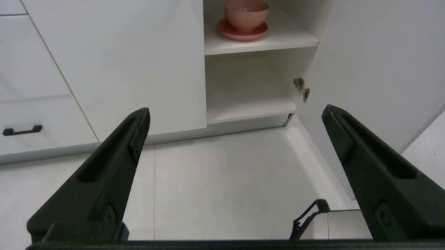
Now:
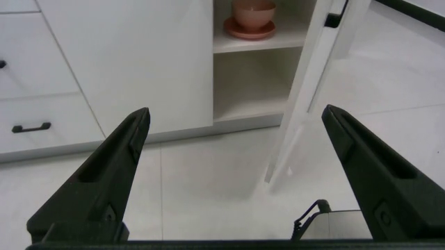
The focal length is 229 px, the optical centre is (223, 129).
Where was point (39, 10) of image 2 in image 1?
[27, 13]
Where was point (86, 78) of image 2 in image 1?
[77, 80]
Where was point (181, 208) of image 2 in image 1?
[174, 211]
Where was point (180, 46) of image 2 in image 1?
[171, 48]
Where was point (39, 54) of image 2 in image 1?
[29, 57]
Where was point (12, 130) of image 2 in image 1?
[2, 133]
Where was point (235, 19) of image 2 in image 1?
[228, 21]
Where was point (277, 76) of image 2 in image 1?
[273, 77]
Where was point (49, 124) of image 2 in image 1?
[40, 127]
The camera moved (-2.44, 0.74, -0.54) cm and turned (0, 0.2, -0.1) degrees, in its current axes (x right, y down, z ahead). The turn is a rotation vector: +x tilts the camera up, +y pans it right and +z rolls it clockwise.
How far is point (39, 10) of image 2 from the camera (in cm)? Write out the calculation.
Match in image 1: (27, 13)
Lens distortion: too large to triangulate
Estimated depth ≈ 49.5 cm
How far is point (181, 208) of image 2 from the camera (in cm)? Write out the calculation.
Match in image 1: (174, 211)
Lens distortion: small
With the camera's turn undone = (174, 211) rotated by (0, -0.2, 0.1) degrees = (173, 211)
Parallax in x = 173 - 181 = -8 px, too small to triangulate
Estimated depth ≈ 74.5 cm
